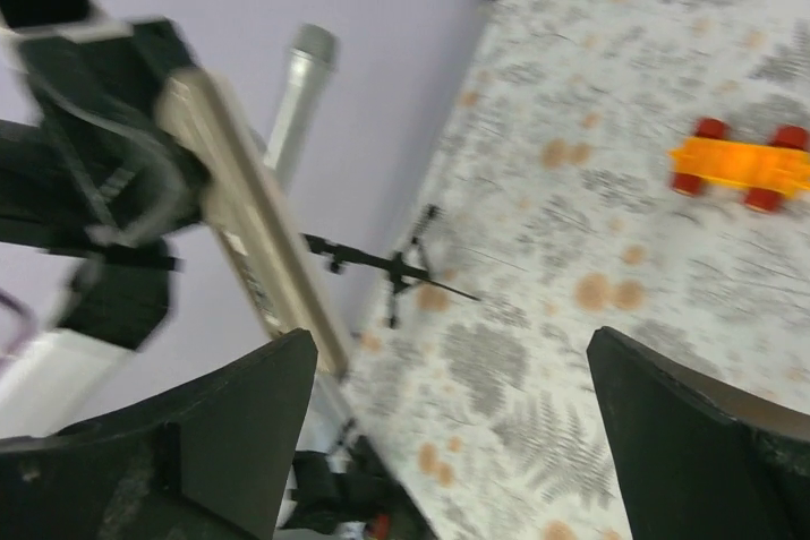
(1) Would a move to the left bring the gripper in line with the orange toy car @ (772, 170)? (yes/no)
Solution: no
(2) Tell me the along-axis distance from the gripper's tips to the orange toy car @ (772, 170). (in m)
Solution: Around 0.210 metres to go.
